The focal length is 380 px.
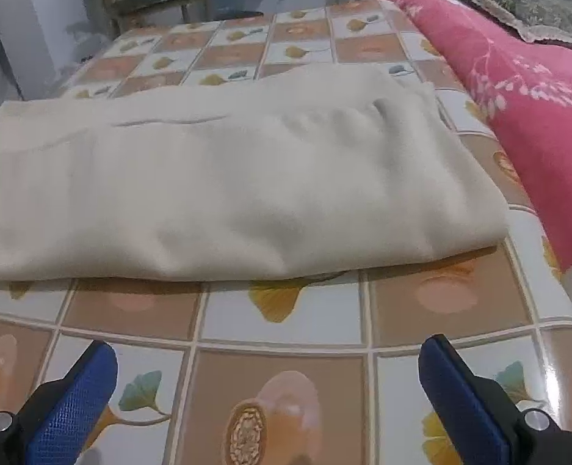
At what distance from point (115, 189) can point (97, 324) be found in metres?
0.095

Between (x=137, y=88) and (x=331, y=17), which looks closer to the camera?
(x=137, y=88)

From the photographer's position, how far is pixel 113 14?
4.095ft

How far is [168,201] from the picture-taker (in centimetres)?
24.4

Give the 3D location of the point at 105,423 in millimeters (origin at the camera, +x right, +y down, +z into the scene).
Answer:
(-99, 107, 172)

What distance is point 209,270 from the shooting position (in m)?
0.227

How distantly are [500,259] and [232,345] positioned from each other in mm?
175

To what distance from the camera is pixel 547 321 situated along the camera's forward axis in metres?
0.177

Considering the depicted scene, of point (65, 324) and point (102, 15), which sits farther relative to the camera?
point (102, 15)

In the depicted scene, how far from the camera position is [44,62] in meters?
1.445

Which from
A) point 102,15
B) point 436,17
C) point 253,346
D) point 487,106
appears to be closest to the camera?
point 253,346

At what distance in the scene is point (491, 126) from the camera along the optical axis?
338mm

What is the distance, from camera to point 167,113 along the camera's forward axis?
0.313m

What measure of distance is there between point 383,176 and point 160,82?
1.170ft

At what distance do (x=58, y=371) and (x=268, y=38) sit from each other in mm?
544

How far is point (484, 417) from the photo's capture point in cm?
7.0

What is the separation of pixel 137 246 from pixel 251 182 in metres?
0.086

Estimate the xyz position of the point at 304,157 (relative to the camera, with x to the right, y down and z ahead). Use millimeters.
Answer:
(14, -53, 262)

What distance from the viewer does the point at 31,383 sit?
0.184m

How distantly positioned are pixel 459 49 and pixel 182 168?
0.415 metres

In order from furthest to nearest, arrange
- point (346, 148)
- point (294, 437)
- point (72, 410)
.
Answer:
point (346, 148) → point (294, 437) → point (72, 410)

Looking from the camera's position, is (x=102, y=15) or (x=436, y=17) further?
(x=102, y=15)

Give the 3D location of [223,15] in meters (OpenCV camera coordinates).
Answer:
(-0.304, -1.100, 1.660)
